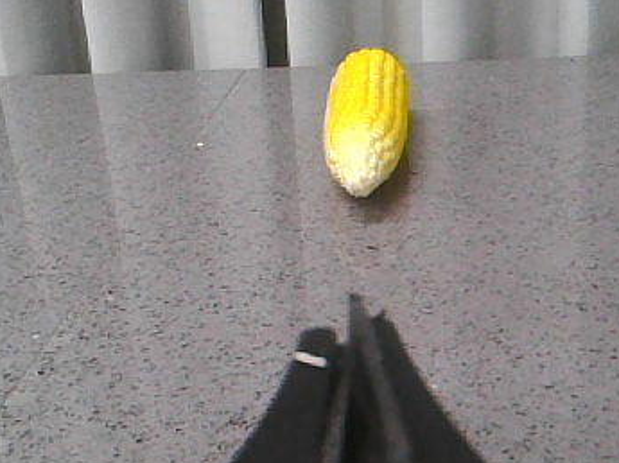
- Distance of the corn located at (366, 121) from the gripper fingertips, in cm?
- 34.6cm.
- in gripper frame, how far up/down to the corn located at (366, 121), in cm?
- 7.6cm down.
